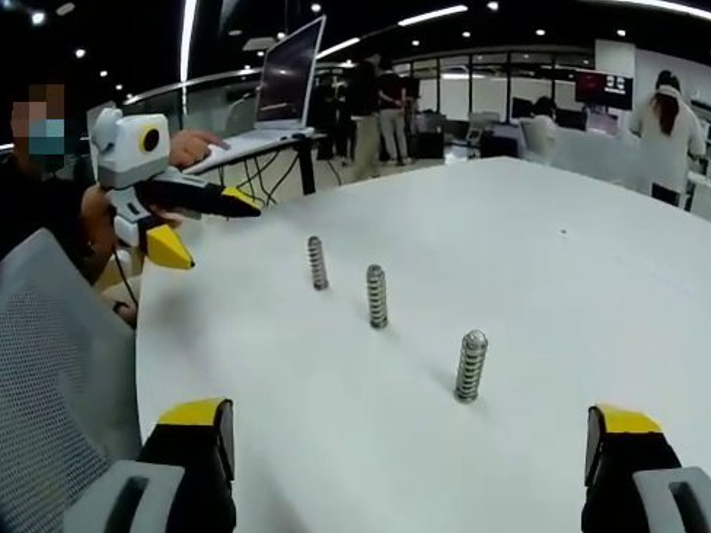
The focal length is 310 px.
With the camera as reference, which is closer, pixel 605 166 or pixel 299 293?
pixel 299 293

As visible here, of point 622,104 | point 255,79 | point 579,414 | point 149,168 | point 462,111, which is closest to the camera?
point 579,414

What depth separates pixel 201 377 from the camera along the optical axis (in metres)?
0.23

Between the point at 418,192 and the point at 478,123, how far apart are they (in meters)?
5.31

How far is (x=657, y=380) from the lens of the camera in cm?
14.9

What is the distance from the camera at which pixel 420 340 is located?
0.25 m

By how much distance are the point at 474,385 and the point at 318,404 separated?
10.9 centimetres

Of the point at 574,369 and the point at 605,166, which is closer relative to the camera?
the point at 574,369

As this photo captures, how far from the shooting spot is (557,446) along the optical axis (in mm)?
139

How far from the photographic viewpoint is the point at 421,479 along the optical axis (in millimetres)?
144

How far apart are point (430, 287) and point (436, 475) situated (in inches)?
7.99

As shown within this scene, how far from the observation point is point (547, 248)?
1.216 ft

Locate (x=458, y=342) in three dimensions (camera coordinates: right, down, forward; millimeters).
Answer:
(84, 64, 240)

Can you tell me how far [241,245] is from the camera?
1.564 ft

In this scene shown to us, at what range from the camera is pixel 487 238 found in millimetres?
413

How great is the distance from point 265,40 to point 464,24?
3.51 m

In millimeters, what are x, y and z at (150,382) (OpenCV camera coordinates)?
(-197, 104, 228)

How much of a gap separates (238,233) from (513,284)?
449mm

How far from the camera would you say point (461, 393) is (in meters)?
0.19

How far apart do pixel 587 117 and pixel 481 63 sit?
3132 millimetres

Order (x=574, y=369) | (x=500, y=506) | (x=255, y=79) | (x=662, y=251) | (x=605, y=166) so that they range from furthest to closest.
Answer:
1. (x=255, y=79)
2. (x=605, y=166)
3. (x=662, y=251)
4. (x=574, y=369)
5. (x=500, y=506)

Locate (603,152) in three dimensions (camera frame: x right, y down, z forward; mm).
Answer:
(1002, -495, 905)

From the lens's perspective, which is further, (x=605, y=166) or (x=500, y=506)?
(x=605, y=166)
